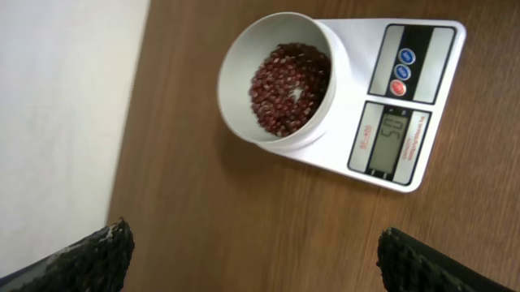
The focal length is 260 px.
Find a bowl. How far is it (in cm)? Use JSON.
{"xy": [286, 27], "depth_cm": 25.2}
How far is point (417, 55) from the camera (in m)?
0.232
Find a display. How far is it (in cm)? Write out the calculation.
Position in the image: (392, 128)
Endpoints: (380, 170), (396, 115)
Size in pixels = sqrt((396 - 380)**2 + (170 - 115)**2) = 57 px
Actual size ~ 5.2 cm
Distance from the camera = focal length * actual size / size in pixels = 260 * 5.2 / 57 = 23.7 cm
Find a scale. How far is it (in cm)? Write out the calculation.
Position in the image: (372, 147)
Endpoints: (341, 173), (388, 19)
Size in pixels = sqrt((388 - 341)**2 + (173 - 19)**2) = 161 px
Actual size ~ 15.2 cm
Distance from the camera = focal length * actual size / size in pixels = 260 * 15.2 / 161 = 24.5 cm
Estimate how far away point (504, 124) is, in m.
0.209
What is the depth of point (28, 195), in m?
0.430
